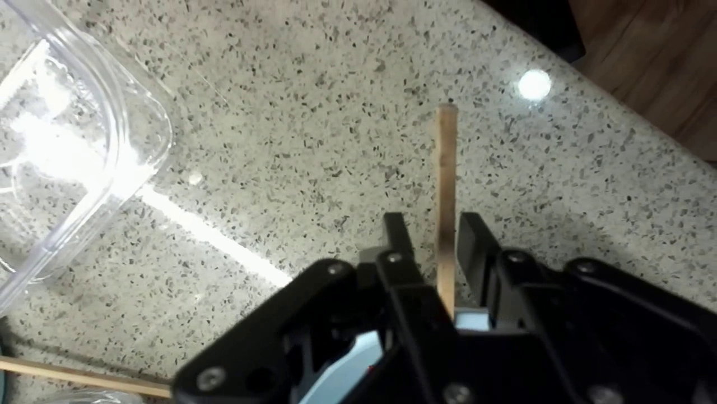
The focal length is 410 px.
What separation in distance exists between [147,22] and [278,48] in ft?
0.26

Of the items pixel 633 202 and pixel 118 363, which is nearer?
pixel 633 202

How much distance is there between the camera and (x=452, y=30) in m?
0.24

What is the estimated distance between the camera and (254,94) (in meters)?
0.25

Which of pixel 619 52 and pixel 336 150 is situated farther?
pixel 619 52

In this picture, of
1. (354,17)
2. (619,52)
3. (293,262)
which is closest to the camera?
(354,17)

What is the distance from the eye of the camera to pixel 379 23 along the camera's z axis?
23.8 cm

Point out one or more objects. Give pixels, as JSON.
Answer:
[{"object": "thin wooden stick", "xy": [446, 169]}]

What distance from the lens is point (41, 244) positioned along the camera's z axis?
10.58 inches

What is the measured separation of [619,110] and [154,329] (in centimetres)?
32.8

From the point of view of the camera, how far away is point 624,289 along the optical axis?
11.1 cm

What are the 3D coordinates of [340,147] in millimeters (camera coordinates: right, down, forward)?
(-13, -34, 250)

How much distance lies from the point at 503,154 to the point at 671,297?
15.2cm

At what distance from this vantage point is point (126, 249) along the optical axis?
26.9cm

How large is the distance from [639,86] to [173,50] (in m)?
1.22

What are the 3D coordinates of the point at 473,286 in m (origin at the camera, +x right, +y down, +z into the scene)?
(0.043, 0.032, 0.160)

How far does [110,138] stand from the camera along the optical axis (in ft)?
0.84

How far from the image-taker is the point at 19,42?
0.808 feet
